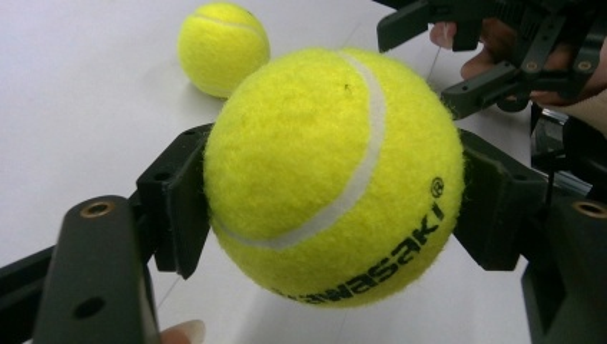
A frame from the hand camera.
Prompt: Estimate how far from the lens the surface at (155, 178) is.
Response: Approximately 6.9 centimeters.

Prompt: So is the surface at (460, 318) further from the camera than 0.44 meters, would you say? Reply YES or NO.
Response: NO

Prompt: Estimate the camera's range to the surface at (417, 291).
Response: Estimated at 18.9 centimeters.

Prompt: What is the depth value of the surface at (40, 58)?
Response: About 24.1 centimeters.

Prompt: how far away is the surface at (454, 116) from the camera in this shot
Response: The camera is 17.8 centimeters from the surface at (454, 116).

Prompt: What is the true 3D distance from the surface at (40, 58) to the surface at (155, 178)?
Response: approx 25.9 centimeters

